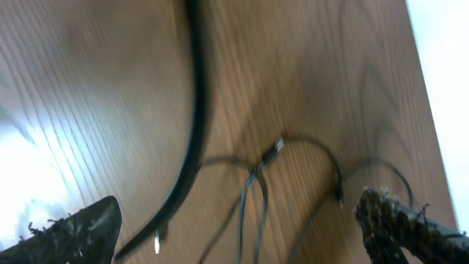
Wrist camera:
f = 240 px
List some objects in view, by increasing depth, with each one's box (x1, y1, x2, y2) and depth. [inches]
black cable: [115, 0, 208, 260]; 12.0 in
black cable: [199, 134, 344, 264]; 13.1 in

